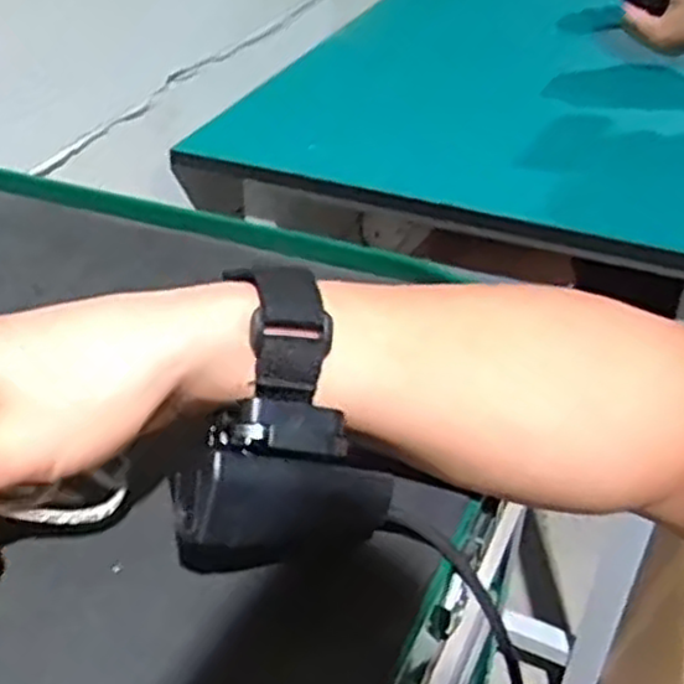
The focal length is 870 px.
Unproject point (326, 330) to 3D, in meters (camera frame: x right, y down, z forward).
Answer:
(-0.007, -0.003, 0.290)

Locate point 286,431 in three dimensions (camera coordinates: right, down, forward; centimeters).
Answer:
(-1.9, 2.9, 27.3)

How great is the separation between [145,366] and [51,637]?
0.105 meters

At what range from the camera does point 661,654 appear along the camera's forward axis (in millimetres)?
1036

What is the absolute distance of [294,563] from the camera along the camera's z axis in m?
0.311

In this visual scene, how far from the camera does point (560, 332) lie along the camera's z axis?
0.334m

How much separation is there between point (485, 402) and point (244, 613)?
0.111 meters

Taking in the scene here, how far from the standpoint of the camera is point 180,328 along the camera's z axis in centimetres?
27.4

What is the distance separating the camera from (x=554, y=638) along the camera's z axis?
3.869 ft

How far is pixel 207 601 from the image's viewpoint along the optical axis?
0.973 ft

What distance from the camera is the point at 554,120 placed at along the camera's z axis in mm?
1017

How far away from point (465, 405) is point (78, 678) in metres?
0.160

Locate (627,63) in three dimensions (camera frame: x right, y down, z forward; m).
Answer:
(0.310, -0.311, 1.052)

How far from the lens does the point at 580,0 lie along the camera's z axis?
1299 millimetres

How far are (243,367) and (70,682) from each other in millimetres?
119

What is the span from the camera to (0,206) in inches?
21.13

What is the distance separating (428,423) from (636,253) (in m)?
0.512
